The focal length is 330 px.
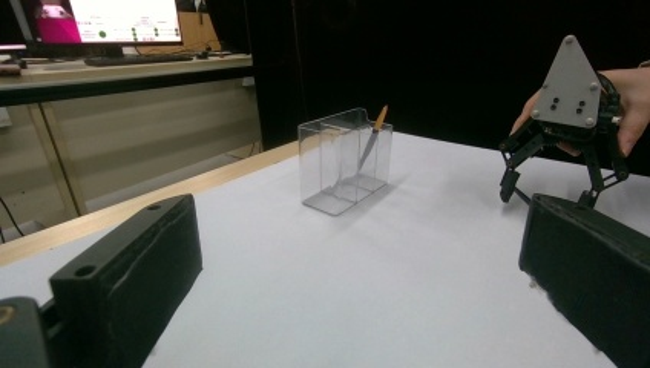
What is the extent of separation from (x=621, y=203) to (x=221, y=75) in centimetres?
125.3

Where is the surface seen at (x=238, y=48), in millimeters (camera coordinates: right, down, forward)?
(-530, -835, 2043)

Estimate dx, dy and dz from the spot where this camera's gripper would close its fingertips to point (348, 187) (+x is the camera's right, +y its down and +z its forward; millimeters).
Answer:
(17, -2, 270)

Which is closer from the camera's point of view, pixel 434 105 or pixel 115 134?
pixel 434 105

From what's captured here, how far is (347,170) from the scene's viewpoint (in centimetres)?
36.9

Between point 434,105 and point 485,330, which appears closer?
point 485,330

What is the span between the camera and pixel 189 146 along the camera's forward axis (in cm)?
165.4

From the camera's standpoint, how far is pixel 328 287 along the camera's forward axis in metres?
0.28

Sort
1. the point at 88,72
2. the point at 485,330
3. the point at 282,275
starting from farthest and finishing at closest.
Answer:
the point at 88,72, the point at 282,275, the point at 485,330

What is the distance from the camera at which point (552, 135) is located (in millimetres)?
354

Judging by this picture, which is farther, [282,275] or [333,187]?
[333,187]

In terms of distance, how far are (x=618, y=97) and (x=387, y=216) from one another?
0.24 meters

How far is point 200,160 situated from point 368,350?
166.6 centimetres

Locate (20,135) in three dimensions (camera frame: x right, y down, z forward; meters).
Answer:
(-1.016, -0.160, 1.102)

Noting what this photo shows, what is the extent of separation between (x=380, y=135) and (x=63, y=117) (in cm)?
130.0

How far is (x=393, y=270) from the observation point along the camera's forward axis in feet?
0.97

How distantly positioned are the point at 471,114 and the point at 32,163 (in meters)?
1.50

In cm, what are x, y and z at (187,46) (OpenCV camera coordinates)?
(-80.8, -81.0, 195.4)

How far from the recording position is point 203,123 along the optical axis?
5.538ft

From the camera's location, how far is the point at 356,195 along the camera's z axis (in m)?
0.40

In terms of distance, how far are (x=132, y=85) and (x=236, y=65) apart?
1.805 ft

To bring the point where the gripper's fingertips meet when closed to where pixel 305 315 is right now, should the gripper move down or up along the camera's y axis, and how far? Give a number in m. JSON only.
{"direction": "down", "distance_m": 0.092}

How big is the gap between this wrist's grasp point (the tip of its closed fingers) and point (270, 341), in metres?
0.16

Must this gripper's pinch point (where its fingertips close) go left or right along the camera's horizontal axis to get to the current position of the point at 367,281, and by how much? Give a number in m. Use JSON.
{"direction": "right", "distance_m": 0.026}

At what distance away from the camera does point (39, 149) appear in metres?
1.15

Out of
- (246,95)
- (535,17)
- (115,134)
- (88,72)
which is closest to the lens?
(535,17)

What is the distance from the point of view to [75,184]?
1276 mm
